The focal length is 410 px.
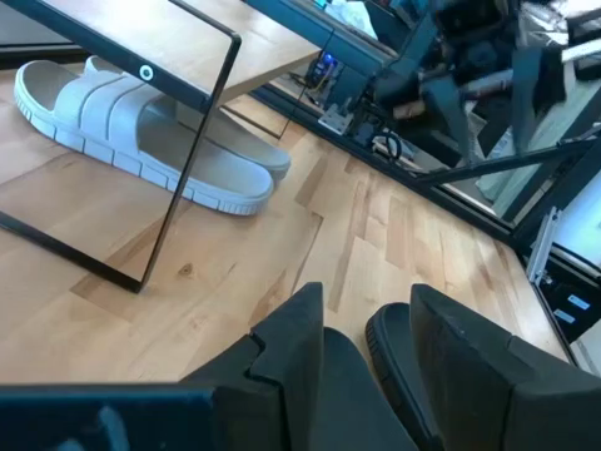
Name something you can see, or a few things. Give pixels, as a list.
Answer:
- light grey slides [142, 130]

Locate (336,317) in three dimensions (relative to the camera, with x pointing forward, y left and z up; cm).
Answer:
(36.8, -3.3, -8.4)

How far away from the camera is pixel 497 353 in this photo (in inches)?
2.55

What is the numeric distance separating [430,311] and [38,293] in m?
0.26

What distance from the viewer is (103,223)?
32.8 cm

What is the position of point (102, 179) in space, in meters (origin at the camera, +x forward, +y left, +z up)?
(0.367, 0.172, 0.040)

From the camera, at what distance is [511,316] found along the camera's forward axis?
499 mm

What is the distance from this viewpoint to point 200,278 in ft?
1.10

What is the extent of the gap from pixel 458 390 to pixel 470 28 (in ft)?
0.98

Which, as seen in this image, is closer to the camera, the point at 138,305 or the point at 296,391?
the point at 296,391

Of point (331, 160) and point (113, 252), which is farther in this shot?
point (331, 160)

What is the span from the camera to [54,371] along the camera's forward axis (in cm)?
23.2

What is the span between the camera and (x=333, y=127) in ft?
2.54

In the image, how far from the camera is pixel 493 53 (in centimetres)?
28.7

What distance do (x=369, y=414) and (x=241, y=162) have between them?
31.2cm

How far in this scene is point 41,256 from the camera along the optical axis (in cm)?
28.6

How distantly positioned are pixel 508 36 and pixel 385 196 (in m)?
0.35

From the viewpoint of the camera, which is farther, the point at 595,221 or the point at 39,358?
the point at 595,221
